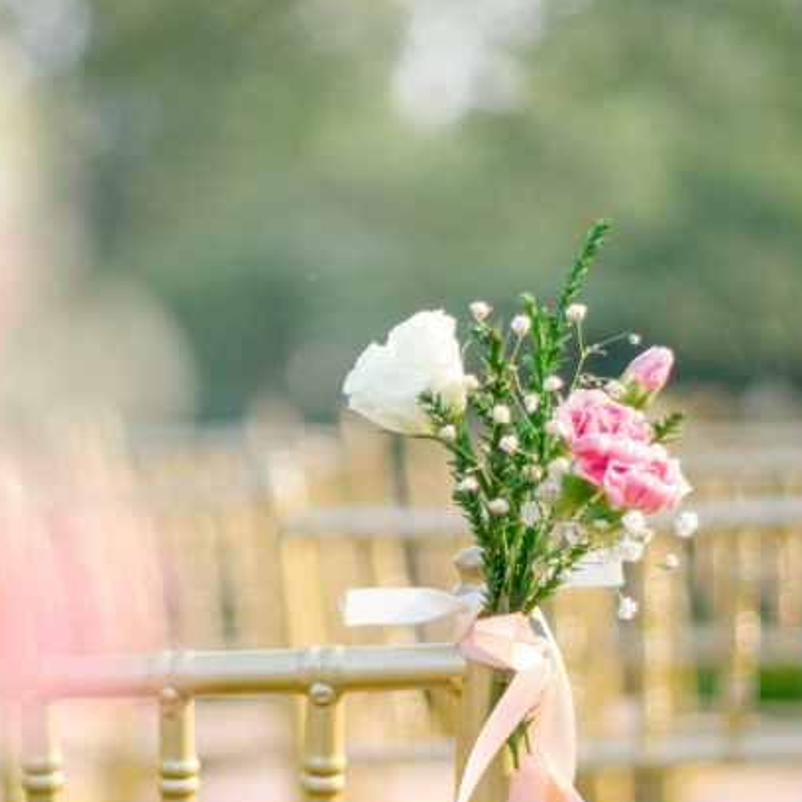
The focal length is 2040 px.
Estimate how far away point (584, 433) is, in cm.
91.2
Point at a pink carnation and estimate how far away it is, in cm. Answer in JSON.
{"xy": [600, 433], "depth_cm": 90.9}
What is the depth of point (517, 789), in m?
0.97
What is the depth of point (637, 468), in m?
0.91
